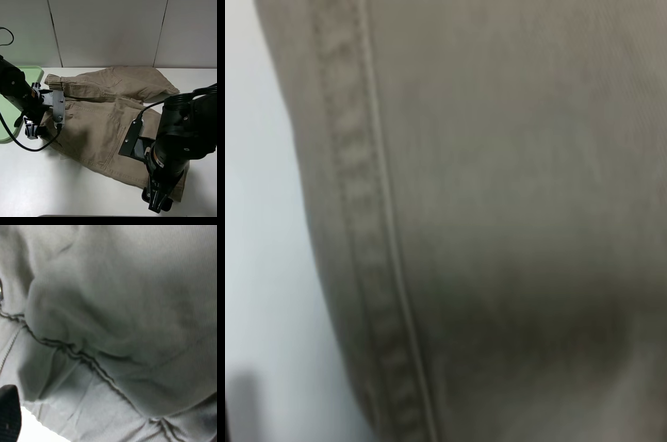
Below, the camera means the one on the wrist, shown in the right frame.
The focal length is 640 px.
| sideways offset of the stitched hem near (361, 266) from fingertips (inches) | left 0.8 |
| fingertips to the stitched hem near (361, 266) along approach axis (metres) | 0.013 |
